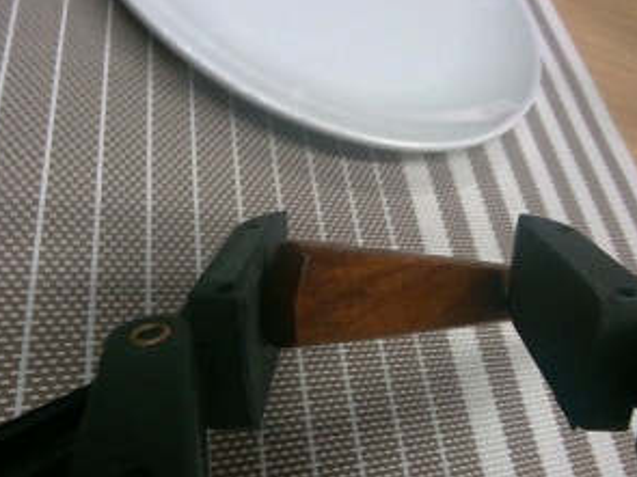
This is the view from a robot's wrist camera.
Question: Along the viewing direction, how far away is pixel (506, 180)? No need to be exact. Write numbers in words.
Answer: One hundred ninety-four millimetres

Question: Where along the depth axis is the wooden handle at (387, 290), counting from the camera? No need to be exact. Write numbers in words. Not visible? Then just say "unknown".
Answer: Ninety-four millimetres

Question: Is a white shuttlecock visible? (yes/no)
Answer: No

